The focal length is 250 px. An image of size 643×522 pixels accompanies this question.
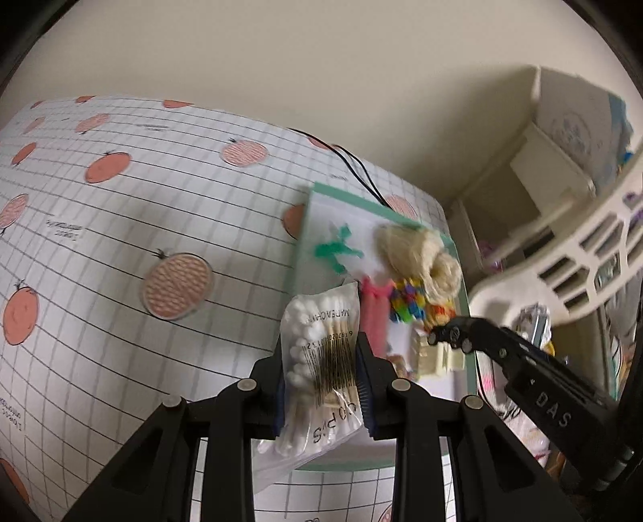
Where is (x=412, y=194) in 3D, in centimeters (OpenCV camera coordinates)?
(15.5, -13.3, 38.3)

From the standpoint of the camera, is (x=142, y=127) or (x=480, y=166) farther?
(x=480, y=166)

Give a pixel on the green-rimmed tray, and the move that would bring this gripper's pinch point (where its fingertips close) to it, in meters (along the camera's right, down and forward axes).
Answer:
(349,197), offset (0.033, -0.121, 0.138)

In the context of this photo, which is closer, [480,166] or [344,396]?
[344,396]

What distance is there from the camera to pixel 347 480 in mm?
144

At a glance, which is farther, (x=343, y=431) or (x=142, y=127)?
(x=142, y=127)

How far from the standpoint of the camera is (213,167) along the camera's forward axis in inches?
9.74

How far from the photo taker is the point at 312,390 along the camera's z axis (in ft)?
0.317

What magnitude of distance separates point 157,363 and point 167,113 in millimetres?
366

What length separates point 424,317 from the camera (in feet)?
0.804

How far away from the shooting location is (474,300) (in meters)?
0.306

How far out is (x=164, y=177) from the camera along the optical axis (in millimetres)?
215

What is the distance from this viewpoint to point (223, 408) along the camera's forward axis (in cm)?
6.5

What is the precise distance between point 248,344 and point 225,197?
0.151 meters

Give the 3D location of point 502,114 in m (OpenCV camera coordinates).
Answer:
(0.331, -0.289, 0.282)

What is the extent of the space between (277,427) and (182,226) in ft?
0.648

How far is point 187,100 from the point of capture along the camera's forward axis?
292mm

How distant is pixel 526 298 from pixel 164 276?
490mm
